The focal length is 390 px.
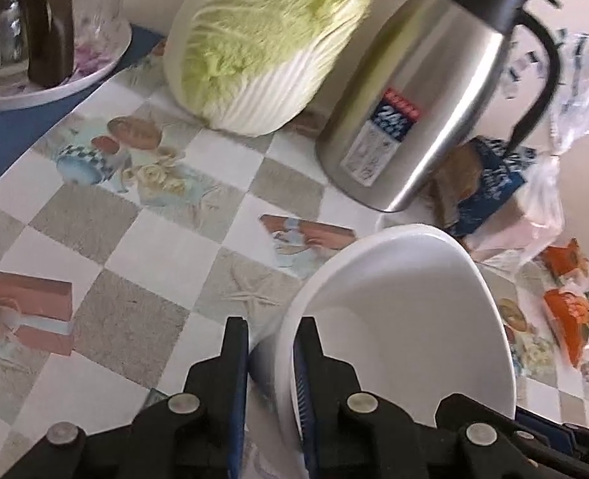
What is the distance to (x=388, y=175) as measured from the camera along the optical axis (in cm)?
36.2

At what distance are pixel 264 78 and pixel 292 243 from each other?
5.39 inches

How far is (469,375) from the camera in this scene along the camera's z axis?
0.503 feet

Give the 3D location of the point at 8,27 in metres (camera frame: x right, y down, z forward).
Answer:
(-0.256, -0.192, 0.244)

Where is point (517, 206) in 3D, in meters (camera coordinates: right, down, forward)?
(0.216, -0.030, 0.334)

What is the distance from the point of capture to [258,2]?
24.9 cm

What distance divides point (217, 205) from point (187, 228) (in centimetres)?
3.6

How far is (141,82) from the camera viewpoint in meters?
0.366

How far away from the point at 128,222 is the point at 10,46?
0.220 meters

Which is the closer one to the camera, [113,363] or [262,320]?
[113,363]

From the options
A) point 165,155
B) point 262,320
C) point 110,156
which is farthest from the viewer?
point 165,155

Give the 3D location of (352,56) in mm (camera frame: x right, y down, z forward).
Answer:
(71, -212, 418)

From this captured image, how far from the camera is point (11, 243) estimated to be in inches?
8.49

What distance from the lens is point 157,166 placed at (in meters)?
0.309

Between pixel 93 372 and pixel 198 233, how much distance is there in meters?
0.130

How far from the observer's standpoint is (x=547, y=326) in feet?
1.323

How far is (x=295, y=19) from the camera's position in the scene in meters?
0.256

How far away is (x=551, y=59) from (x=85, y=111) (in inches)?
16.63

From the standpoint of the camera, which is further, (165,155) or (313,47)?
(165,155)

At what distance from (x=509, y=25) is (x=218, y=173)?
29.1 cm

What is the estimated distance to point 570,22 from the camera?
0.324 metres

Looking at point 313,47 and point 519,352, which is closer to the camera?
point 313,47

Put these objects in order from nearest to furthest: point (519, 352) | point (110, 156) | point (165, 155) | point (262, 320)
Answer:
point (262, 320), point (110, 156), point (165, 155), point (519, 352)
